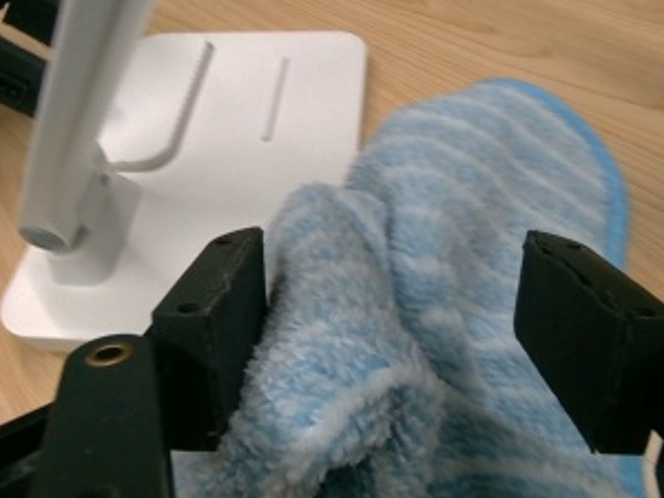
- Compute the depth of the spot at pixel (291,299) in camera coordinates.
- About 9.7 centimetres
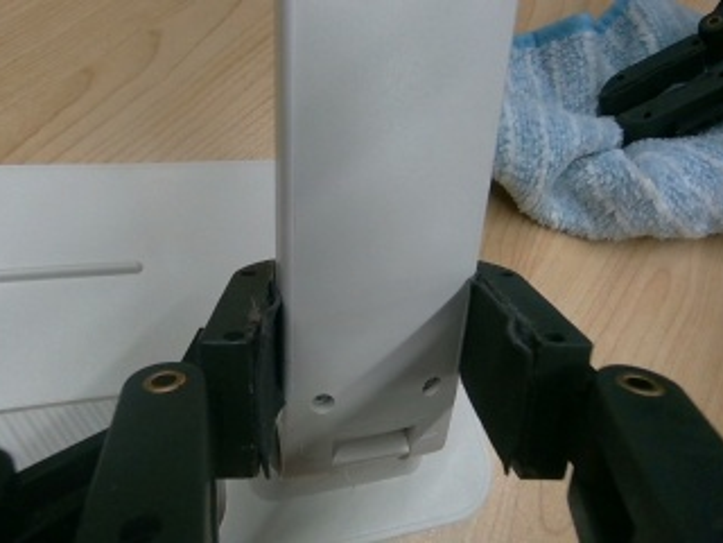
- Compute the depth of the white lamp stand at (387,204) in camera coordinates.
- About 8.2 centimetres
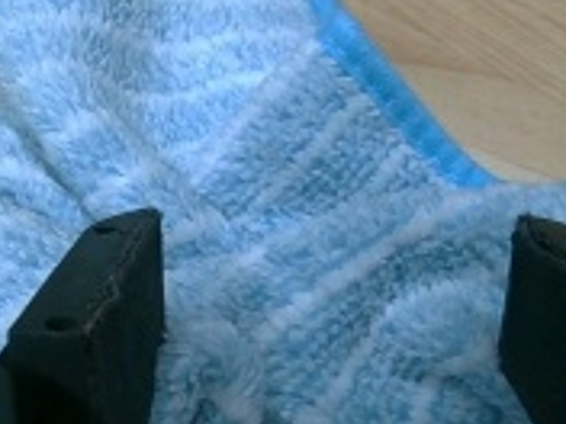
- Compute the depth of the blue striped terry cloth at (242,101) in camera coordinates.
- About 15.2 centimetres
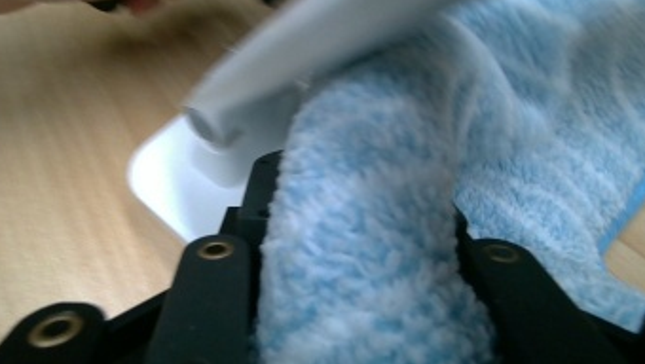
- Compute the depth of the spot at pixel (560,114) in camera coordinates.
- About 15.6 centimetres
